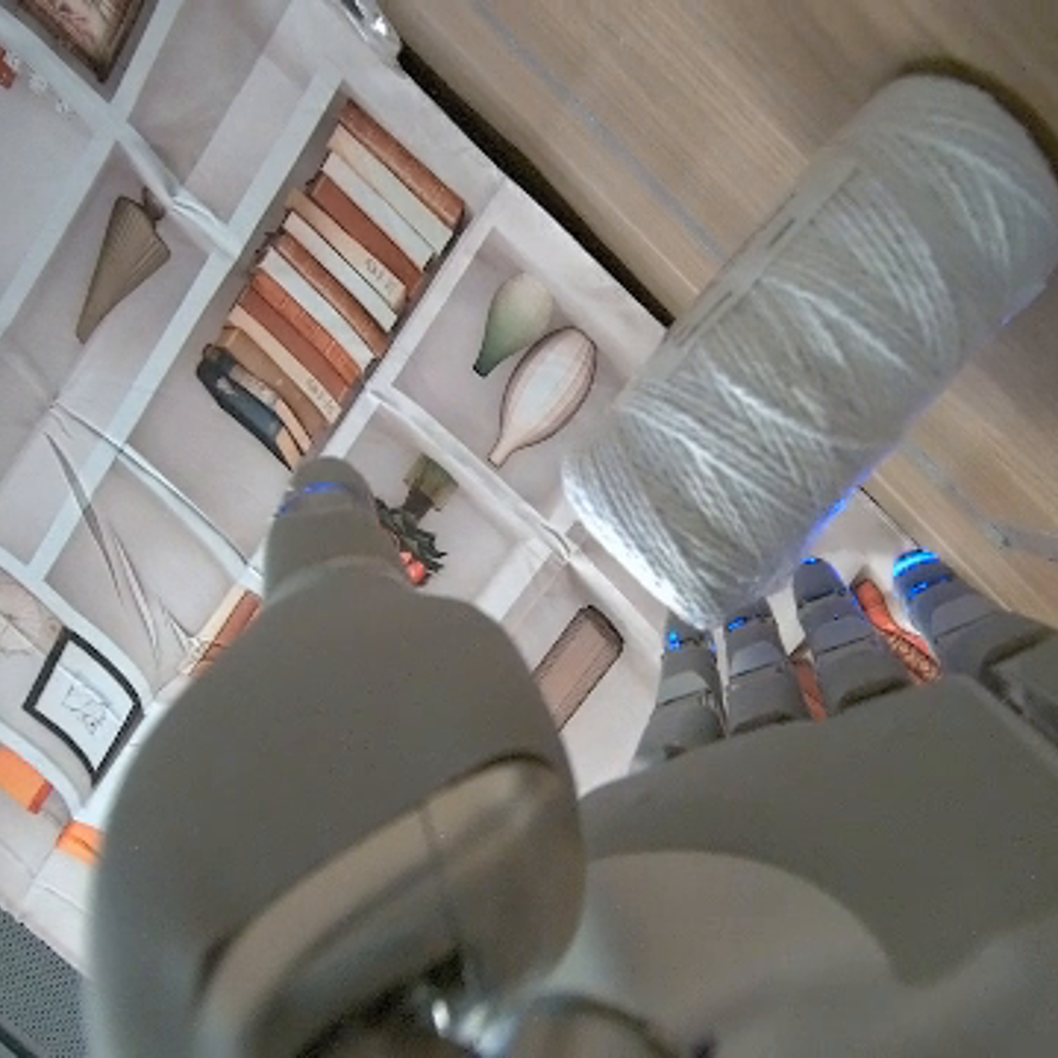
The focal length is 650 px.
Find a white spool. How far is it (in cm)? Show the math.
Position in the image: (903, 251)
Opposite edges: (730, 265), (909, 422)
Size in pixels = √((909 − 730)² + (422 − 265)²) = 238 px
Actual size ≈ 4.6 cm
Depth = focal length × actual size ÷ size in pixels = 650 × 4.6 ÷ 238 = 12.6 cm
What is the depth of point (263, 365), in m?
0.561
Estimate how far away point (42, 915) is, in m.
0.671
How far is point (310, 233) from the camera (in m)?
0.539
